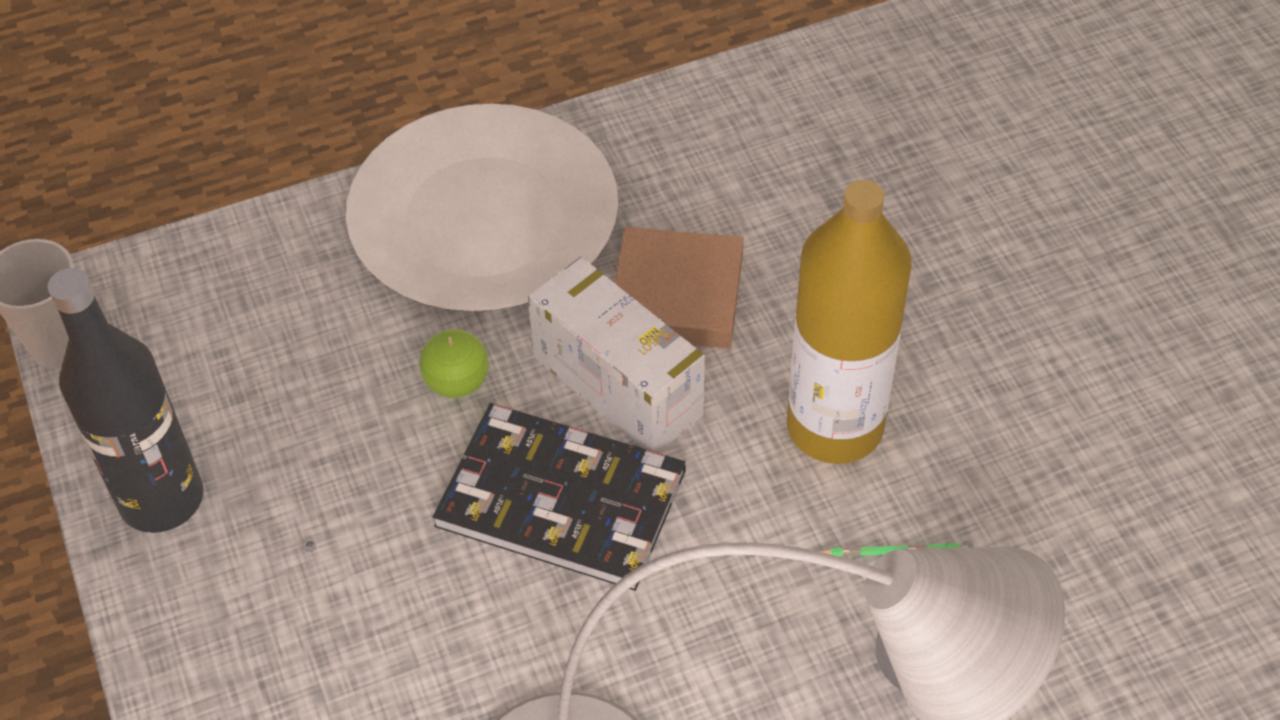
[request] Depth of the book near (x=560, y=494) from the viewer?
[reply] Approx. 158 centimeters.
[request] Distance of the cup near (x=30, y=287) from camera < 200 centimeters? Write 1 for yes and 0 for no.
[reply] 1
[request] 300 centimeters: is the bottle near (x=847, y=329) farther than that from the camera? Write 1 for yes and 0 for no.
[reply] 0
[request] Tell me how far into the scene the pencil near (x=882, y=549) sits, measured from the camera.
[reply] Approx. 155 centimeters.
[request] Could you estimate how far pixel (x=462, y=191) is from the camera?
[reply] Approx. 180 centimeters.
